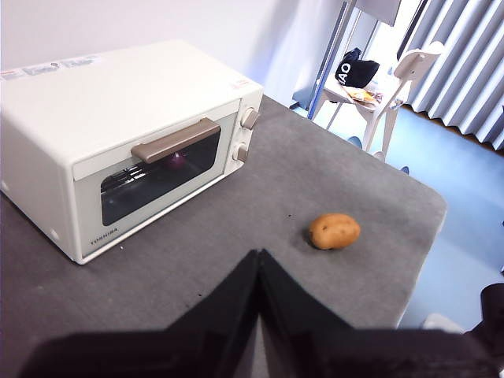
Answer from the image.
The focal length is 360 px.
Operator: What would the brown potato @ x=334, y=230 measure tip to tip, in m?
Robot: Maybe 0.090 m.
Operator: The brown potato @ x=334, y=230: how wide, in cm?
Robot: 6.1 cm wide.
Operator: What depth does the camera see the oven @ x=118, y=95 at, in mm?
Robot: 483 mm.
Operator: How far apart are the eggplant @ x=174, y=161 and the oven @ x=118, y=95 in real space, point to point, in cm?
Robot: ~11.6 cm
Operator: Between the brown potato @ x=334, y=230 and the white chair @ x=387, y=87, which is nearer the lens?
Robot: The brown potato, I think.
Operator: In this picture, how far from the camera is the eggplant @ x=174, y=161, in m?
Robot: It's roughly 0.531 m from the lens.
